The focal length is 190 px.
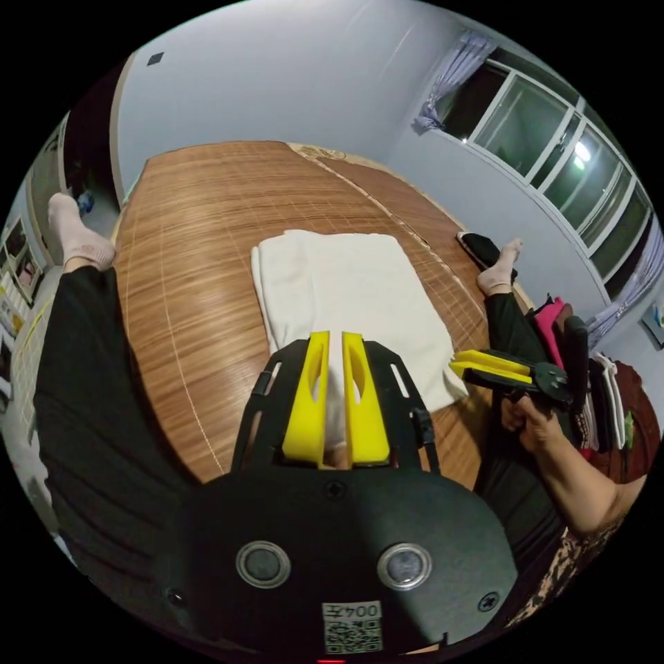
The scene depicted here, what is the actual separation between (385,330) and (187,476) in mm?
337

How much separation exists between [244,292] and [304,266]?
0.108m

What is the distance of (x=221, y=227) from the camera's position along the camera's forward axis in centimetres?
33.8

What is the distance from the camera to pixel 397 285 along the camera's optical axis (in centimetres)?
36.8

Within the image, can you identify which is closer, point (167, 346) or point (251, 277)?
point (167, 346)

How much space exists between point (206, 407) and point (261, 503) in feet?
0.680

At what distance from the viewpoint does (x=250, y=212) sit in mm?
388

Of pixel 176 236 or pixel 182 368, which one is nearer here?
pixel 182 368

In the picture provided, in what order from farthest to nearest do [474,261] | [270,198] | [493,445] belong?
[474,261], [270,198], [493,445]

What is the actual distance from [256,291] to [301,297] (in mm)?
78

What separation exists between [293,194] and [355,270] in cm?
37.4

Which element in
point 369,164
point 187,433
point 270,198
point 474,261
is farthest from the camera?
point 369,164

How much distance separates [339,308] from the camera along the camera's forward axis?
0.300m

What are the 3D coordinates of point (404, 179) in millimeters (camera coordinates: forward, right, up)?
(1204, 558, 1276)

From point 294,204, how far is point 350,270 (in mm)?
305

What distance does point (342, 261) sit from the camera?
0.351 meters

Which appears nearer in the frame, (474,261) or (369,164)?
(474,261)

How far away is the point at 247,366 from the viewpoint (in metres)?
0.236

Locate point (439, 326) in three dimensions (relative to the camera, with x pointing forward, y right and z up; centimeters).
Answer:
(35.0, 20.2, 2.3)

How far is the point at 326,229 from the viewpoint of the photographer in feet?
1.434

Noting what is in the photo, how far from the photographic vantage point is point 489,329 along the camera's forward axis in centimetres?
48.1

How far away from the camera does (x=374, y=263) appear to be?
0.377 m

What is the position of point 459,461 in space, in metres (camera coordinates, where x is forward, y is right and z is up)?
(0.269, 0.224, -0.222)
